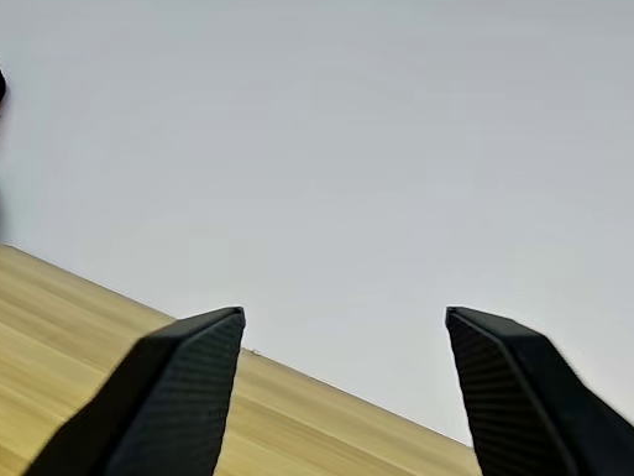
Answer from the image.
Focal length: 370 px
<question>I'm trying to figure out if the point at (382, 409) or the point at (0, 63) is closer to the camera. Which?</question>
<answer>The point at (382, 409)</answer>
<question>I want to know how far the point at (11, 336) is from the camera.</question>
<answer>0.523 m</answer>
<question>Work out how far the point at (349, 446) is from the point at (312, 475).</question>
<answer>0.109 m</answer>
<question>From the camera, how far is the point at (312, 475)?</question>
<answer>0.407 m</answer>
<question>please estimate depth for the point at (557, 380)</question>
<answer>0.057 m</answer>
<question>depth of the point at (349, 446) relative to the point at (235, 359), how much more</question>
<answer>0.403 m</answer>
